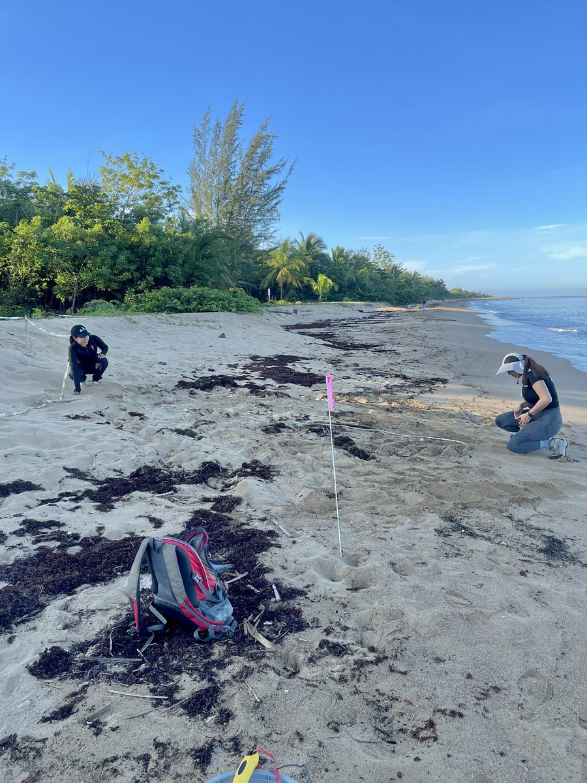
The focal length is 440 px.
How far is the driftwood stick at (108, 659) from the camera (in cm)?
211.3
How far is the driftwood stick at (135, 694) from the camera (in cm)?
193.4
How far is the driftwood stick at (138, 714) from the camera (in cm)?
183.6
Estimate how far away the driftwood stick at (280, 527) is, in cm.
334.5
